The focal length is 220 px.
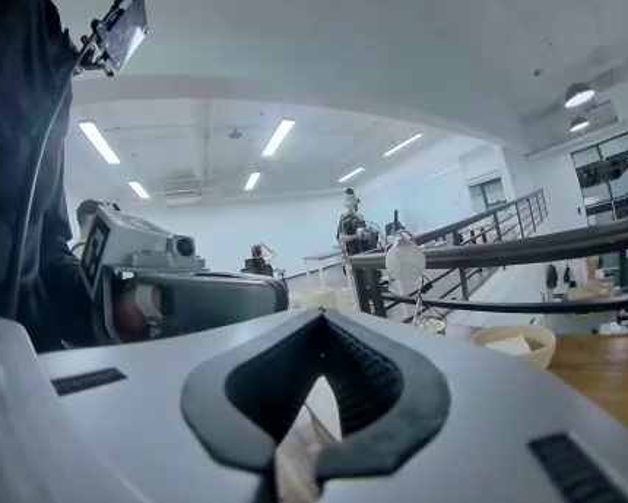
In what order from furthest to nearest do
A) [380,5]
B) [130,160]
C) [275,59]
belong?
[130,160] → [380,5] → [275,59]

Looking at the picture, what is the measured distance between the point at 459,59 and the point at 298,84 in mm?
3107

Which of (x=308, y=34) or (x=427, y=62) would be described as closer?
(x=308, y=34)

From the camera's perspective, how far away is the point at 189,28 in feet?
2.893

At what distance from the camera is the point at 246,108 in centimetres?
320.6

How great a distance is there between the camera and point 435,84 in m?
1.940

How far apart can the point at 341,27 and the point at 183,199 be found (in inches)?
227.99

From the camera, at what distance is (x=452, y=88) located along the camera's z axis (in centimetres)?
209.6

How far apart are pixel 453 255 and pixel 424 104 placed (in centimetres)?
196.9

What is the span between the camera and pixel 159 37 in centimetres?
81.1

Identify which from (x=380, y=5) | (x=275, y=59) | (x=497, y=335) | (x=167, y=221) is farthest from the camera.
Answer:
(x=167, y=221)

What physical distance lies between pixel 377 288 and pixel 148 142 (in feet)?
15.228

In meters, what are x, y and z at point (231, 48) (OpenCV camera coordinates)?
(-0.571, -1.281, 1.018)

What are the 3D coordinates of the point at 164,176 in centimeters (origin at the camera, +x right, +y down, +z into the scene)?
(-395.6, -180.1, 495.0)

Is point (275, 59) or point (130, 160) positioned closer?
point (275, 59)

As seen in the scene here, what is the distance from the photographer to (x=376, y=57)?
5.053 ft

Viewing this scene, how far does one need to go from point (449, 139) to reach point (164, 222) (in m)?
8.109

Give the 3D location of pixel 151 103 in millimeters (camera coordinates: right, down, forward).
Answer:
(-2410, -1994, 2313)

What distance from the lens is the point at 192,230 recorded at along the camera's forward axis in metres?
5.868

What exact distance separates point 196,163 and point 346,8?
456.6 centimetres

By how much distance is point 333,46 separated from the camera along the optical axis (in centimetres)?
135.0

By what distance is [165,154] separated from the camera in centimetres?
394.0

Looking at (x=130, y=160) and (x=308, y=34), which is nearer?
(x=308, y=34)
